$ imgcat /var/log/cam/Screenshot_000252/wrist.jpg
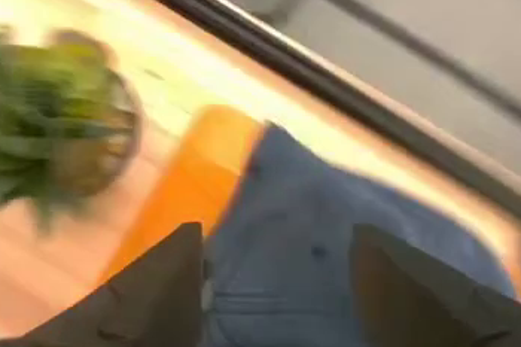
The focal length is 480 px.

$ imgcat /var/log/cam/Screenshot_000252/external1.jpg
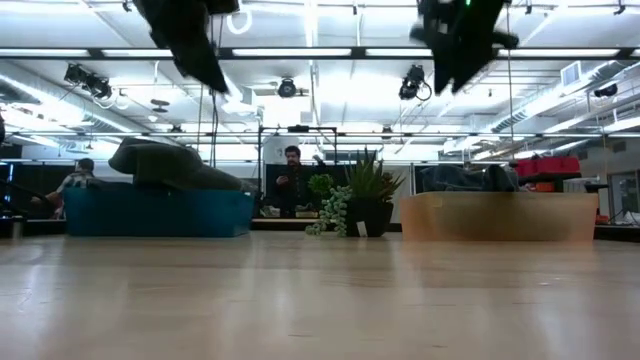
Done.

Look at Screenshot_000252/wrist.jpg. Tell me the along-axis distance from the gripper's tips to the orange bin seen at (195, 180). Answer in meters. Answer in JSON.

{"estimate_m": 0.214}

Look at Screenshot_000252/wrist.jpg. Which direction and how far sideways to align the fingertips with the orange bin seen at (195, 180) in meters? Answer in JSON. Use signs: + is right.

{"right_m": -0.040}

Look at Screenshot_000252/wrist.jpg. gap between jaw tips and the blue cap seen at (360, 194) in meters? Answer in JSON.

{"estimate_m": 0.166}

